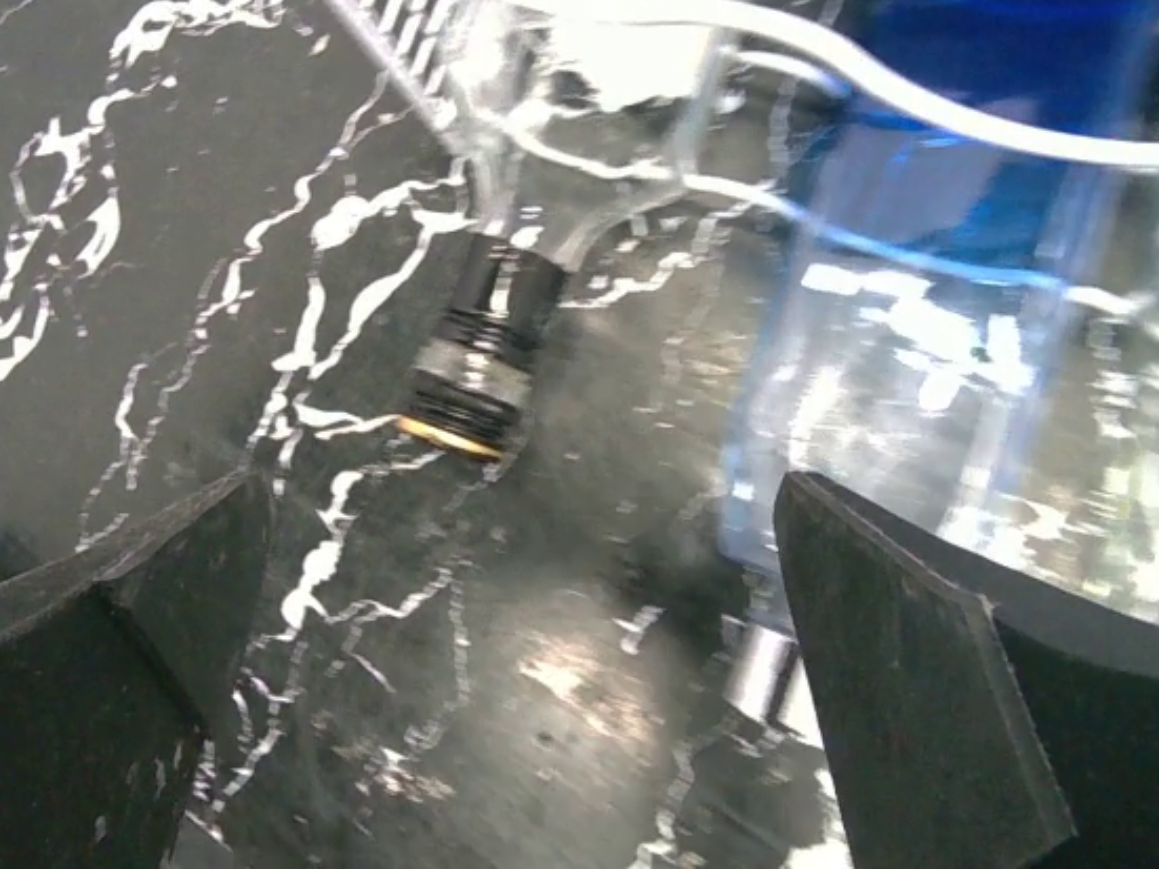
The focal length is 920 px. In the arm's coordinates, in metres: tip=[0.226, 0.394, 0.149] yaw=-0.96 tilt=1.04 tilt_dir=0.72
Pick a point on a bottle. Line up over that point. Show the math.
Bottle: pixel (920, 312)
Going straight down, the gripper lands at: (606, 503)
Error right in the picture ~ 0.078 m
Error up in the picture ~ 0.038 m
Picture right, in the arm's axes = (cos(yaw), sin(yaw)) = (cos(-0.96), sin(-0.96)) = (0.574, -0.819)
Picture up, in the arm's axes = (-sin(yaw), cos(yaw)) = (0.819, 0.574)
Move = error right * picture right + error up * picture up = 0.078 * (0.574, -0.819) + 0.038 * (0.819, 0.574) = (0.076, -0.042) m
Goal = tip + move = (0.226, 0.394) + (0.076, -0.042) = (0.302, 0.352) m
Distance to move = sqrt(0.076**2 + (-0.042)**2) = 0.087 m
Already lined up (within 0.02 m)? 0.087 >= 0.02, so no
